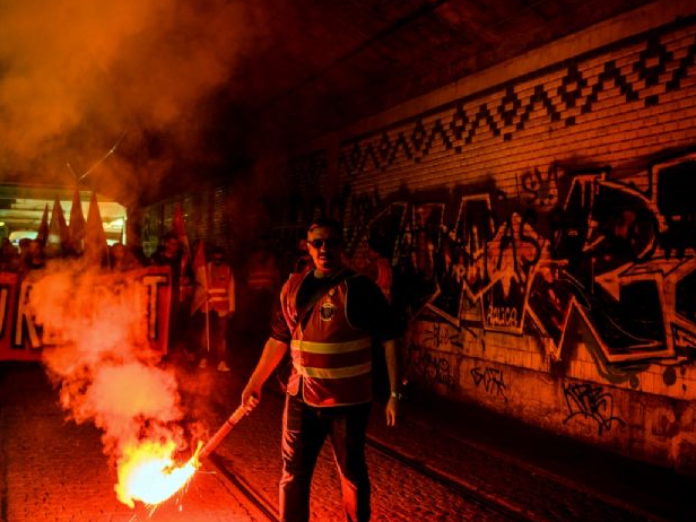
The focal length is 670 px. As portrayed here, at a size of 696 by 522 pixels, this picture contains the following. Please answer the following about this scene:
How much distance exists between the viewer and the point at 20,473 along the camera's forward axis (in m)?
5.51

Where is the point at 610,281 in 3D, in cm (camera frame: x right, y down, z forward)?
(284, 23, 761)

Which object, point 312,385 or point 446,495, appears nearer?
point 312,385

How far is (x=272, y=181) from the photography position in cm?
1706

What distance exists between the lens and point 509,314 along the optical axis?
897 centimetres

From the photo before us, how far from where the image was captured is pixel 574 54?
827cm

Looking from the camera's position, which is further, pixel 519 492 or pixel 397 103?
pixel 397 103

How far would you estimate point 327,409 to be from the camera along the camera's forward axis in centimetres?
398

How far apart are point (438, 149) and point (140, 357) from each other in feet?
18.9

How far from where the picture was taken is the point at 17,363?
11222 millimetres

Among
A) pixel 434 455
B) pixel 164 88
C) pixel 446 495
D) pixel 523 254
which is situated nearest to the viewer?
pixel 446 495

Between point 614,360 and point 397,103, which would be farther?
point 397,103

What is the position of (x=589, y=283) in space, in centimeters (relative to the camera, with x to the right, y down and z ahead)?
(270, 25, 786)

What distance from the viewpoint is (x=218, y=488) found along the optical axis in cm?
543

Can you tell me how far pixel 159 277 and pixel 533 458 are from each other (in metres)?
6.37

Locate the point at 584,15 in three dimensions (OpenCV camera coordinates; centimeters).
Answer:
(271, -283, 809)

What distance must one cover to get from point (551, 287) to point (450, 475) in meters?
3.06

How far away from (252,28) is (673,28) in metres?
7.32

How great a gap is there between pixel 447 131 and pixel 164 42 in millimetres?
5741

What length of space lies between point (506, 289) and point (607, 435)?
2272 mm

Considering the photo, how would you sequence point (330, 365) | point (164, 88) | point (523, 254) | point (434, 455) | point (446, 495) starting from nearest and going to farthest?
point (330, 365)
point (446, 495)
point (434, 455)
point (523, 254)
point (164, 88)

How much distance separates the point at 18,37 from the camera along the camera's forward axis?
35.5 ft

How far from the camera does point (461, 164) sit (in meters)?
10.1
